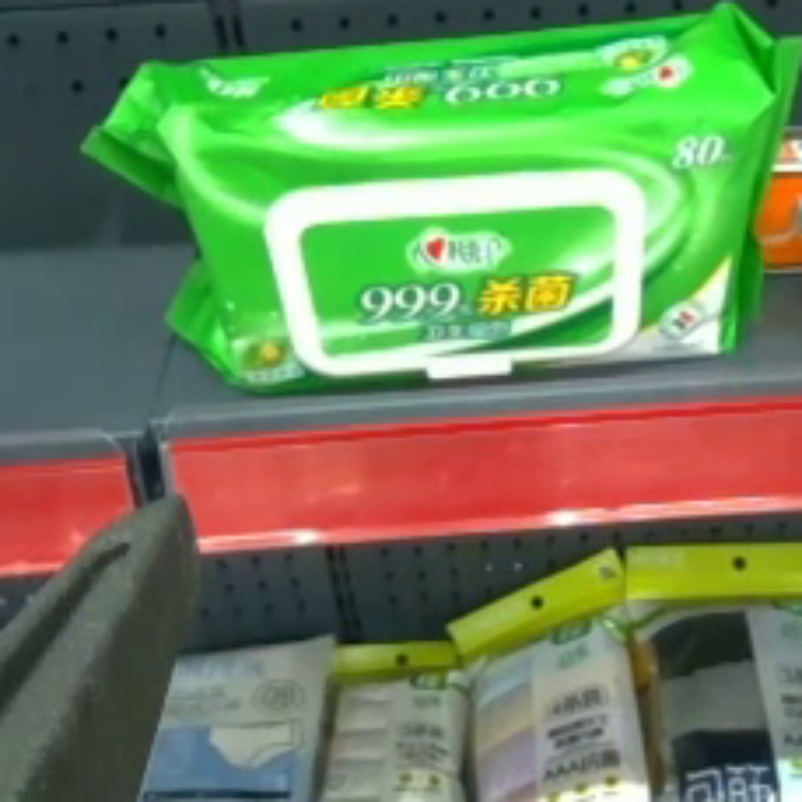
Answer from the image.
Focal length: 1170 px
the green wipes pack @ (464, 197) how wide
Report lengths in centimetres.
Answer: About 10.3 centimetres.
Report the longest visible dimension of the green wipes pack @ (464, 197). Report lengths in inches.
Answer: About 6.9 inches.
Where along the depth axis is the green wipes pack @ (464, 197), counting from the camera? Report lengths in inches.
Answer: About 13.4 inches.
